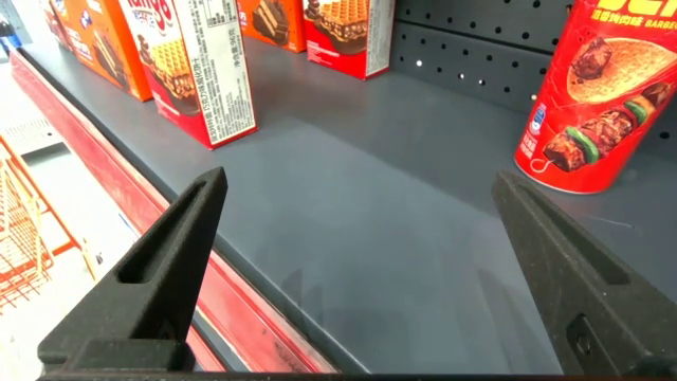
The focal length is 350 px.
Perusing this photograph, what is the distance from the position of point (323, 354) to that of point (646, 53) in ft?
0.797

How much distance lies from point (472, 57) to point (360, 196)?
8.60 inches

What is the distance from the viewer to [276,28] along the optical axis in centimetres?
47.4

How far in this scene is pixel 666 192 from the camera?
0.273 meters

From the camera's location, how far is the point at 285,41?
476mm

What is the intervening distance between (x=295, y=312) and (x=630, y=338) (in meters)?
0.151

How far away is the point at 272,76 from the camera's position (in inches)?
16.21

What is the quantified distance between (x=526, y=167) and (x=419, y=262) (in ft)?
0.439

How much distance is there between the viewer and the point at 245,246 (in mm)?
222

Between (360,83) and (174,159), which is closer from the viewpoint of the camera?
(174,159)

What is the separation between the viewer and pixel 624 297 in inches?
2.85

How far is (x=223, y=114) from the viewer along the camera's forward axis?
11.42 inches

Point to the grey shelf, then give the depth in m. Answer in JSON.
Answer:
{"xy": [349, 212], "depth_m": 0.246}

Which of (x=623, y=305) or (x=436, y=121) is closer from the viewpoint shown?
(x=623, y=305)

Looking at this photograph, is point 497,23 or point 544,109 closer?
point 544,109

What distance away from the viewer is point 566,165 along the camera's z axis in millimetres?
253

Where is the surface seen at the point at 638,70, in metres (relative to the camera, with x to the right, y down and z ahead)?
(0.176, -0.069, 0.200)

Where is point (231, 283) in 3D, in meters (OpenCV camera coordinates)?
(-0.061, 0.055, 0.202)
